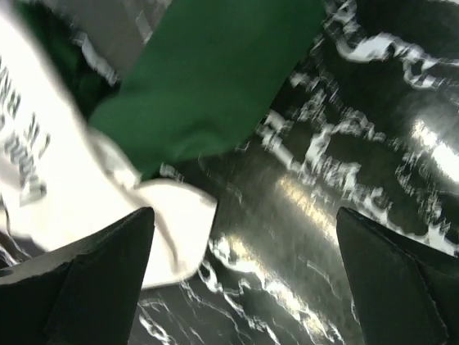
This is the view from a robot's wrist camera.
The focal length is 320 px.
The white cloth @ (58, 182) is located 22.7 cm from the end effector's fingertips.
